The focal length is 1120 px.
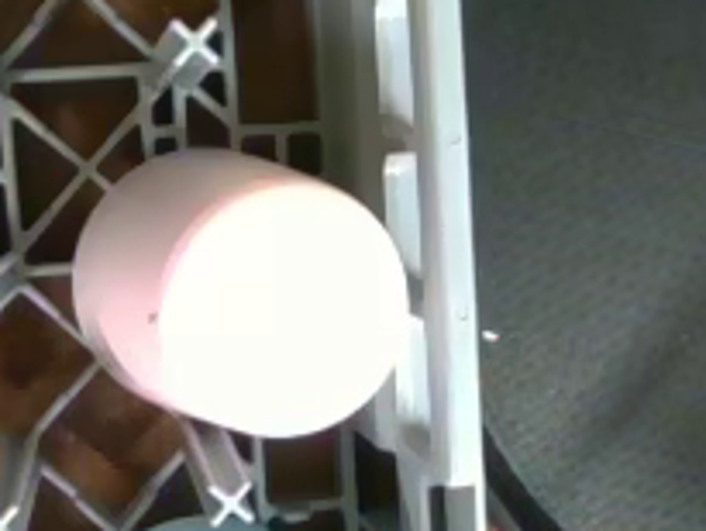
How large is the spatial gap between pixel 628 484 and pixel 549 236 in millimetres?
88

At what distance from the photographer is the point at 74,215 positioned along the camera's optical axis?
0.322m

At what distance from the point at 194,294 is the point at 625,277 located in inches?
7.17

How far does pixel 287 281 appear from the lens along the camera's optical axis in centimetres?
24.3

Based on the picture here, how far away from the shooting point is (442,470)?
0.859 ft

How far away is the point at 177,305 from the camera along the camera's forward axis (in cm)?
23.6

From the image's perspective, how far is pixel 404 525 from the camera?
0.296 m

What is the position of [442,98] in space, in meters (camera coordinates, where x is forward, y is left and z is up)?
(0.253, -0.019, 0.037)

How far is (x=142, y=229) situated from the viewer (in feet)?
0.862

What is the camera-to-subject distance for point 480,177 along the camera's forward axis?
14.11 inches

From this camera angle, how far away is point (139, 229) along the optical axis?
0.870 ft

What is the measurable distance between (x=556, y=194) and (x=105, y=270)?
15.6cm

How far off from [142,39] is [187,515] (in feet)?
0.453

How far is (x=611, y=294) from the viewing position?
0.371 metres

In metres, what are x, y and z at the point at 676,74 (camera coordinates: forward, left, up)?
(0.370, -0.104, 0.061)

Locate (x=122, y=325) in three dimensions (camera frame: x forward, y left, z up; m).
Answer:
(0.261, 0.055, -0.014)

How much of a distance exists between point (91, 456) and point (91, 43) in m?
0.123

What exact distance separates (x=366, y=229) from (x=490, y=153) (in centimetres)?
11.9
